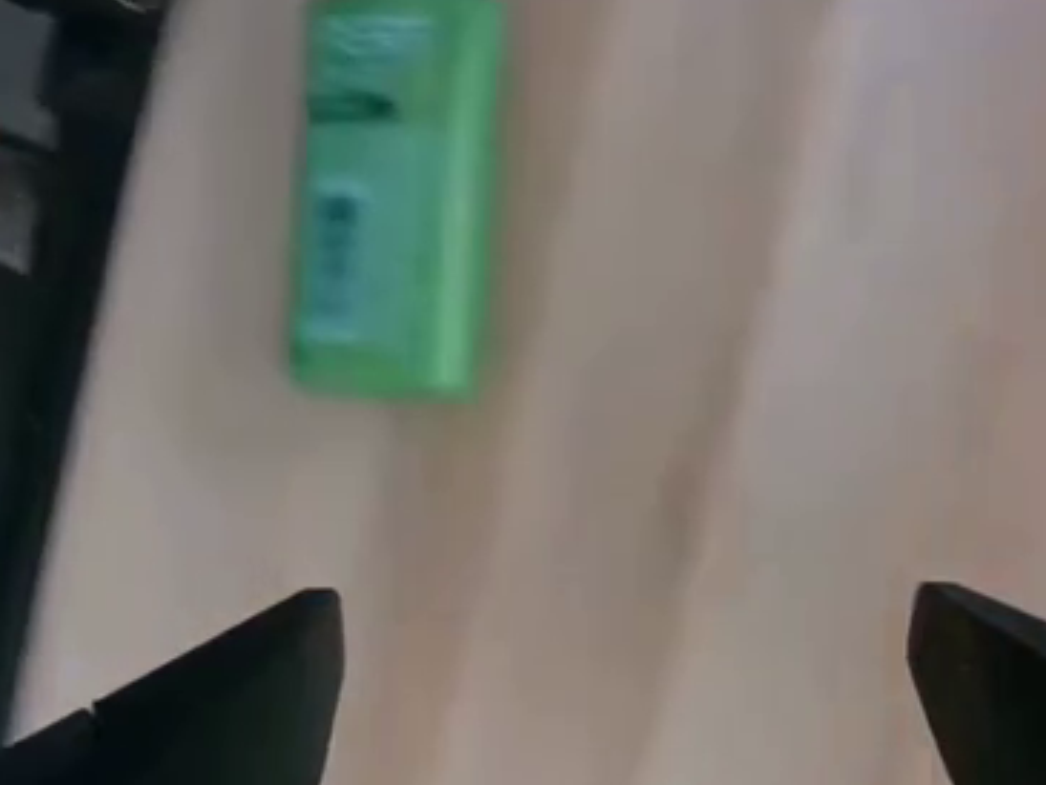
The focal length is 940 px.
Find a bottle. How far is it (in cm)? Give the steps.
Position in the image: (399, 181)
Edge pixels: (299, 177), (494, 187)
Size in the image = sqrt((494 - 299)^2 + (187 - 177)^2) = 195 px
Real size ≈ 3.6 cm
Distance = focal length * real size / size in the image = 940 * 3.6 / 195 = 17.4 cm
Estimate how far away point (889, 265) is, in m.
0.182
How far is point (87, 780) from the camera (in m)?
0.062
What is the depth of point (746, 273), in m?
0.186
